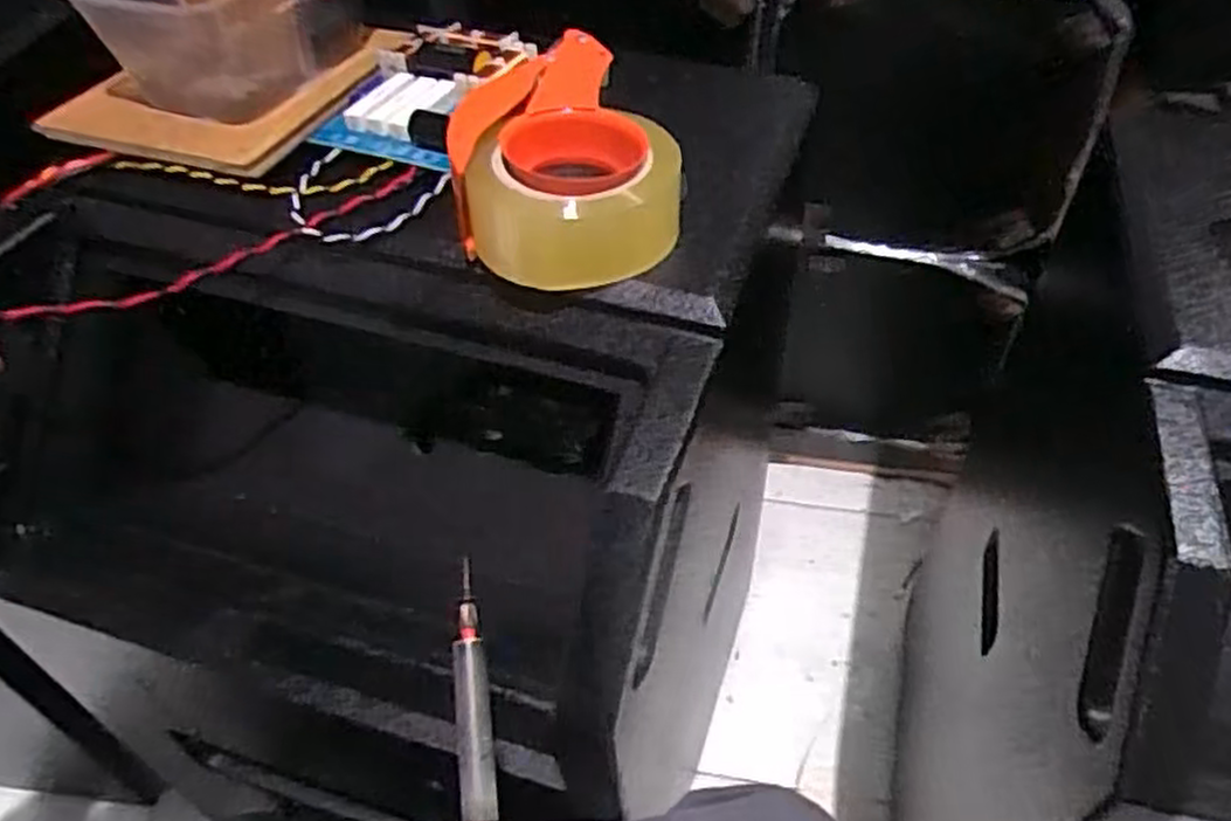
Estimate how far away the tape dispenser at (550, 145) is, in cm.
52.5
